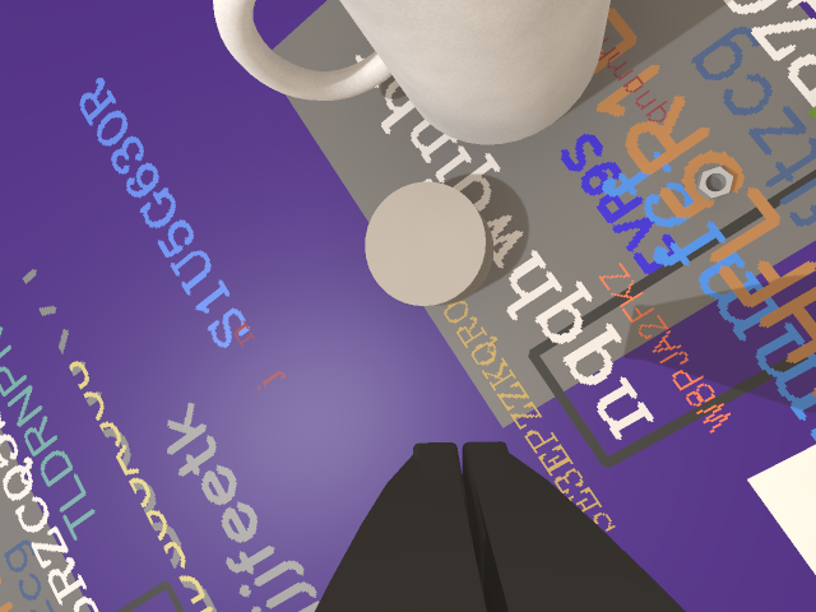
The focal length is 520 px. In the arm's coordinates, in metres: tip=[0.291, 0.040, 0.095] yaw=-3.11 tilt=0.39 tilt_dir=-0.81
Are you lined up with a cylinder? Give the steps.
Cylinder: pixel (429, 245)
Going straight down, the gripper lands at: (502, 398)
Gap right in the picture ~ -0.023 m
Gap up in the picture ~ 0.059 m
Picture right, in the arm's axes = (cos(yaw), sin(yaw)) = (cos(-3.11), sin(-3.11)) = (-1.000, -0.032)
Picture up, in the arm's axes = (-sin(yaw), cos(yaw)) = (0.032, -1.000)
Move = gap right * picture right + gap up * picture up = -0.023 * (-1.000, -0.032) + 0.059 * (0.032, -1.000) = (0.025, -0.058) m
Goal = tip + move = (0.291, 0.040) + (0.025, -0.058) = (0.316, -0.018) m
Distance to move = sqrt(0.025**2 + (-0.058)**2) = 0.063 m
Lined up (within 0.02 m)? 0.063 >= 0.02, so no
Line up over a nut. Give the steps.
Nut: pixel (715, 174)
Going straight down, the gripper lands at: (502, 398)
Gap right in the picture ~ 0.075 m
Gap up in the picture ~ 0.082 m
Picture right, in the arm's axes = (cos(yaw), sin(yaw)) = (cos(-3.11), sin(-3.11)) = (-1.000, -0.032)
Picture up, in the arm's axes = (-sin(yaw), cos(yaw)) = (0.032, -1.000)
Move = gap right * picture right + gap up * picture up = 0.075 * (-1.000, -0.032) + 0.082 * (0.032, -1.000) = (-0.072, -0.084) m
Goal = tip + move = (0.291, 0.040) + (-0.072, -0.084) = (0.219, -0.044) m
Distance to move = sqrt((-0.072)**2 + (-0.084)**2) = 0.111 m
Lined up before moving (within 0.02 m)? 0.111 >= 0.02, so no
